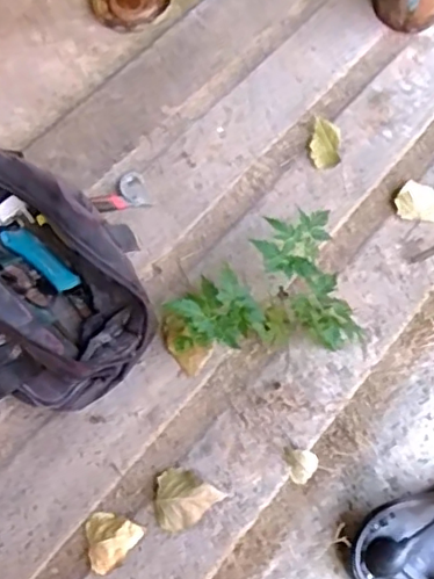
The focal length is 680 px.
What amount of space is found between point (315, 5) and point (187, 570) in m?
0.89

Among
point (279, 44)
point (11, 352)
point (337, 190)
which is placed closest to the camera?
point (11, 352)

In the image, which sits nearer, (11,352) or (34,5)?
(11,352)

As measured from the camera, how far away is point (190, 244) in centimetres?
92.7

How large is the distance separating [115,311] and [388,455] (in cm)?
37.1

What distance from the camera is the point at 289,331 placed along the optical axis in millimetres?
864

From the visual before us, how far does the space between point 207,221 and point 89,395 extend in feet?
1.00

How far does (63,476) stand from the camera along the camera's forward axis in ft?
2.51

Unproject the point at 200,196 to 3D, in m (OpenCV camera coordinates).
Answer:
(-0.025, -0.126, 0.958)

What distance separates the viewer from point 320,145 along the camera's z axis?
3.288 feet

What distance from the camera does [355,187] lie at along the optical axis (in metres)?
0.98

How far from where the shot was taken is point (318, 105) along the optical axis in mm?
1051

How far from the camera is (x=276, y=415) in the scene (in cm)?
81.9

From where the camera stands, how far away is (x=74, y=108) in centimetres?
101.6

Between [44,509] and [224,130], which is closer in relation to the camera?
[44,509]

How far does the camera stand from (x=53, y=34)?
110.2 centimetres

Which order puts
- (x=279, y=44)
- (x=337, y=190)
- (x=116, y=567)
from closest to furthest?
(x=116, y=567)
(x=337, y=190)
(x=279, y=44)

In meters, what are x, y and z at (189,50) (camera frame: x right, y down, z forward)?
(-0.044, -0.361, 1.073)

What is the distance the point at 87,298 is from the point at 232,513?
1.017ft

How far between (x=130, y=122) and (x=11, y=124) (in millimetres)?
179

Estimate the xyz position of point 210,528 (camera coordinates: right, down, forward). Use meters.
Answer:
(-0.008, 0.273, 0.750)

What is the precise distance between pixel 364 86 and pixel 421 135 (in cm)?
11.4

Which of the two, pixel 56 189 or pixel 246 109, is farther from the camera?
pixel 246 109
